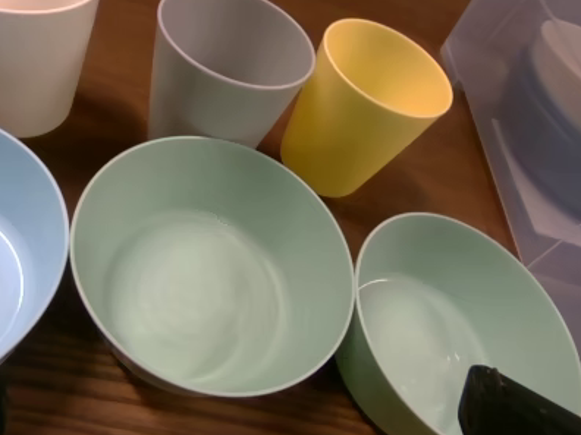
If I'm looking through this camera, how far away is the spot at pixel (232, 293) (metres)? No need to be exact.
0.23 metres.
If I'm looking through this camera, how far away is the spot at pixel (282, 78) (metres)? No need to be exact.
0.25 metres.
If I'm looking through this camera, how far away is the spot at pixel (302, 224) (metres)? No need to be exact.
0.23 metres.
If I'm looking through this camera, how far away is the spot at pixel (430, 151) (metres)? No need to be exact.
0.38 metres.
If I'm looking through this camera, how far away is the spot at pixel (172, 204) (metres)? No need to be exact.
0.24 metres.
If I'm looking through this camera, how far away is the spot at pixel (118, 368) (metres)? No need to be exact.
0.19 metres.
